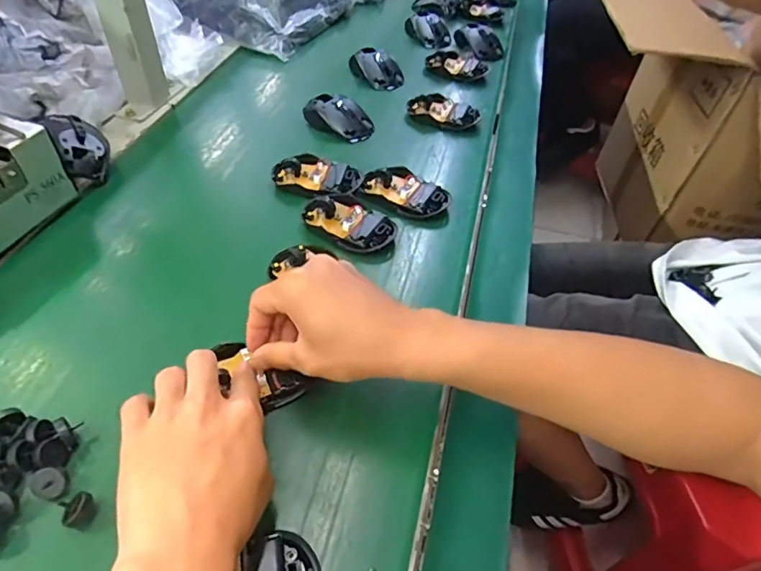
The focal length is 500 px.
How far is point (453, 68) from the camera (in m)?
0.721
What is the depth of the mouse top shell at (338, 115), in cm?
61.8
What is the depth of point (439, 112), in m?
0.629
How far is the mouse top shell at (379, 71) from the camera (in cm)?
70.9
